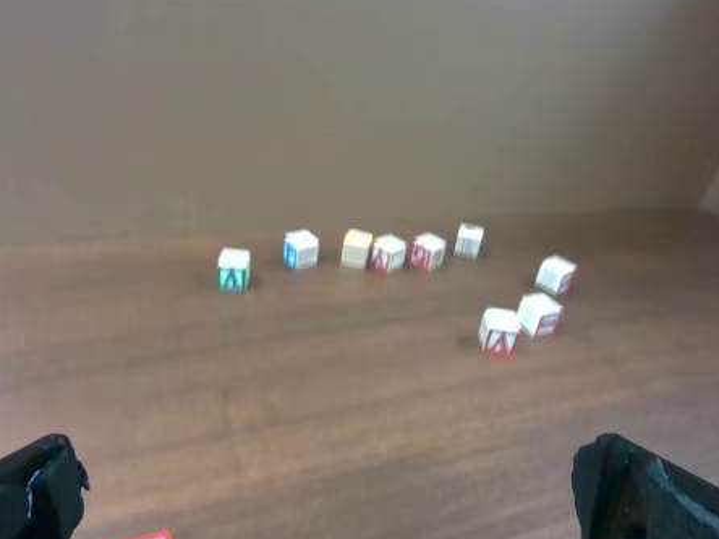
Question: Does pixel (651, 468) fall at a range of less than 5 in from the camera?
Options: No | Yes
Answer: Yes

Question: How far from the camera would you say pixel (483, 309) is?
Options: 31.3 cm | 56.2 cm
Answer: 56.2 cm

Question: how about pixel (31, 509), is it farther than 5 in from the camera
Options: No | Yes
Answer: No

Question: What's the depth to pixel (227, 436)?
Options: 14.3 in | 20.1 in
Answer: 14.3 in

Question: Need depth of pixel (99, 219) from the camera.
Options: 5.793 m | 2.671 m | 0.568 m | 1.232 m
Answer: 0.568 m

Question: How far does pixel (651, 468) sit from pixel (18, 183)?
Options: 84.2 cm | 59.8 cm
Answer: 59.8 cm

